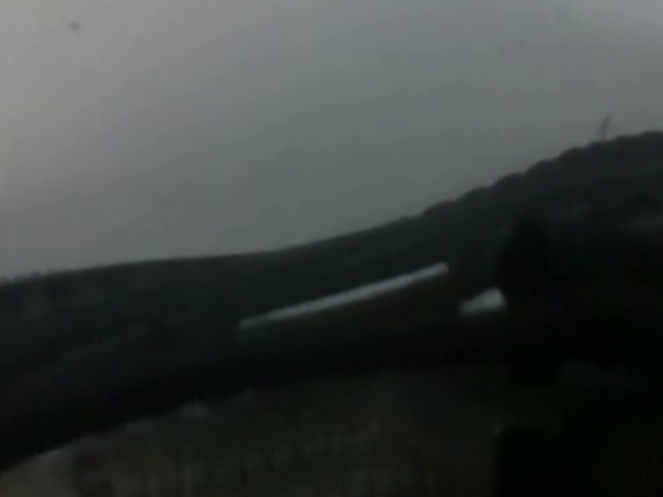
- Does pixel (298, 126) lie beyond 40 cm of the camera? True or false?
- false
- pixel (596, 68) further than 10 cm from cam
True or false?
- true
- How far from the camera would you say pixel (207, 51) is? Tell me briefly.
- Its depth is about 16.6 cm.
